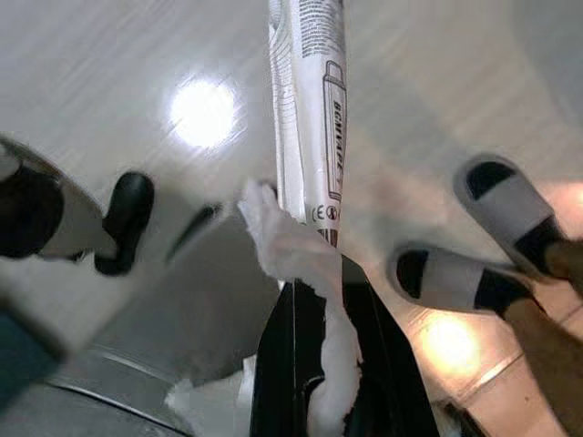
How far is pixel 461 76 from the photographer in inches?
23.16

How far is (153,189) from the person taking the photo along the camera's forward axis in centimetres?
62.6

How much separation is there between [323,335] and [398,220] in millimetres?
572

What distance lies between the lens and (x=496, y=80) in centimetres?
58.7

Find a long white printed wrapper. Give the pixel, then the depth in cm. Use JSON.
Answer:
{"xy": [310, 109], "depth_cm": 12.0}

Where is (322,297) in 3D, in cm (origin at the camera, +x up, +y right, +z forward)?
(-1.6, 0.6, 7.3)

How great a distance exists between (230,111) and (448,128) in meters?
0.360

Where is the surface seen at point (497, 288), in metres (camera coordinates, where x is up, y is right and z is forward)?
(-0.113, 0.316, 0.564)

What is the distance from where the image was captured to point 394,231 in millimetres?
616

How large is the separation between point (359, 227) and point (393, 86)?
0.233 m

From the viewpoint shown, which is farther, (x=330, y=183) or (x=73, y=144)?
(x=73, y=144)

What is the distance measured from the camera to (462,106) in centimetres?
59.8

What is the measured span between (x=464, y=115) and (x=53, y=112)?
699 mm

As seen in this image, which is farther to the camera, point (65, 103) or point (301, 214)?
point (65, 103)

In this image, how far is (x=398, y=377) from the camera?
0.064m

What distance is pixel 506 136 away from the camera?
595 mm

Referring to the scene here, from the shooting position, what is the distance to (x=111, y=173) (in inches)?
25.27
